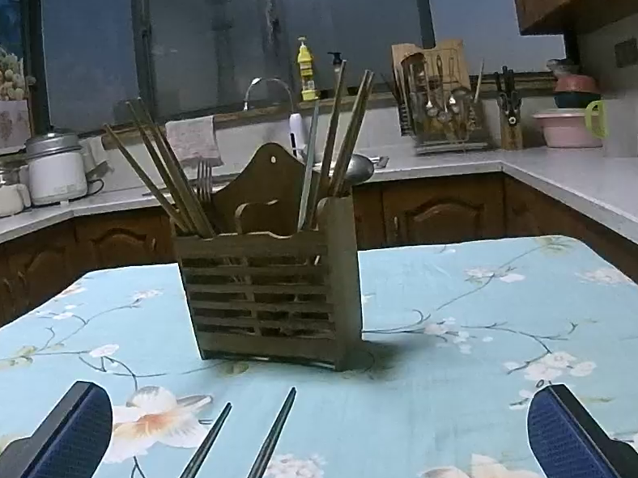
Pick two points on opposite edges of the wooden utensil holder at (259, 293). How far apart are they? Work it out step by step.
True size ≈ 15.5 cm
Opposite edges: (186, 297), (359, 281)
Size in the image = √((359 − 186)² + (297 − 281)²) = 174 px
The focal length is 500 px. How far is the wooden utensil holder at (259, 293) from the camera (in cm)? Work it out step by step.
Depth = focal length × true size ÷ size in the image = 500 × 15.5 ÷ 174 = 44.5 cm
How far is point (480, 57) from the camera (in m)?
1.93
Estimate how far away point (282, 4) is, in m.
2.04
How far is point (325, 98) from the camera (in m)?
2.00
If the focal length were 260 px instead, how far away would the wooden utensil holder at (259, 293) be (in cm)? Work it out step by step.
Depth = focal length × true size ÷ size in the image = 260 × 15.5 ÷ 174 = 23.2 cm
